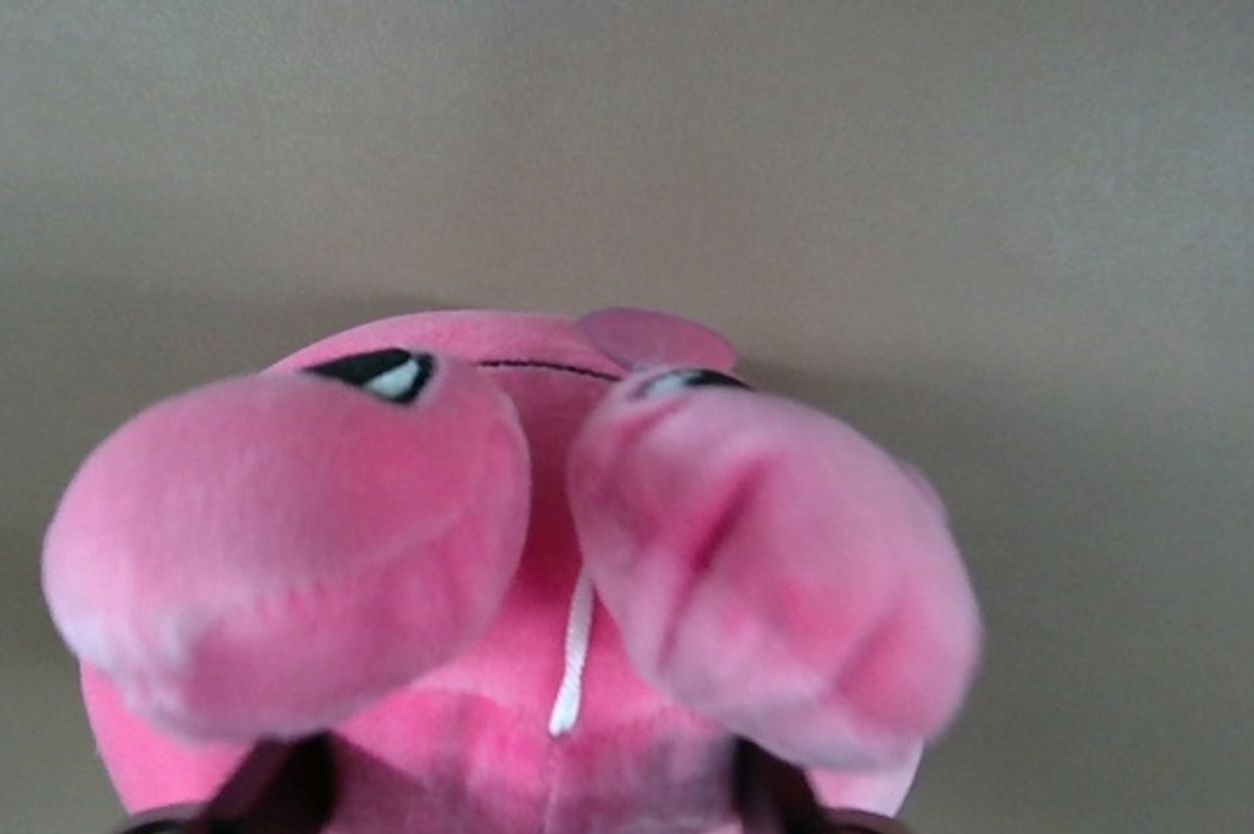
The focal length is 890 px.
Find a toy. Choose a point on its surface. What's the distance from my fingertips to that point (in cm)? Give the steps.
Where the fingertips would meet: at (541, 748), depth: about 16.4 cm
Toy: at (480, 617), depth: about 10.0 cm
Forward = object depth - fingertip depth = 10.0 - 16.4 = -6.4 cm
Right of the fingertips: about -0.3 cm
Down from the fingertips: about -3.8 cm
Straight-line distance = sqrt(forward^2 + right^2 + down^2) = sqrt((-6.4)^2 + (-0.3)^2 + (-3.8)^2) = 7.4 cm
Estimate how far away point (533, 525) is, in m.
0.13
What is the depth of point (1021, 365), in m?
0.25
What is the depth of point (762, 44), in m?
0.23
